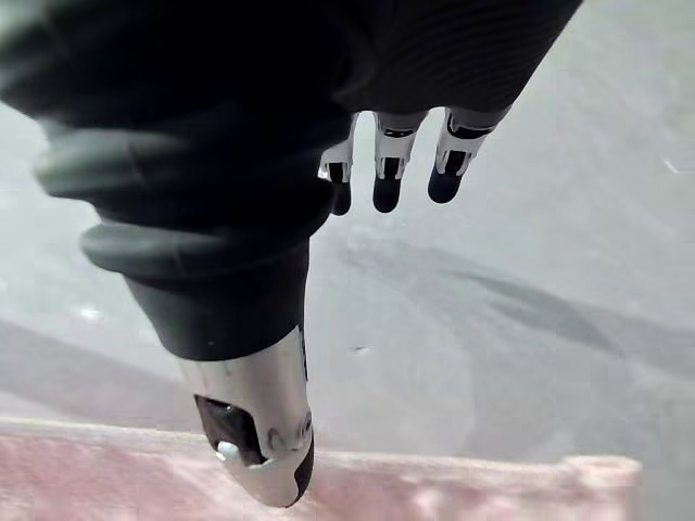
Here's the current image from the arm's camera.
Say whether point x=189, y=371 sits closer to the lens than point x=567, y=453 does. -> yes
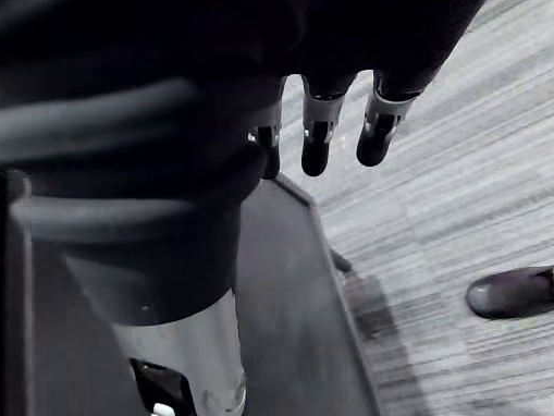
Say whether point x=528, y=322 sits closer to the lens than point x=219, y=131 does. -> no
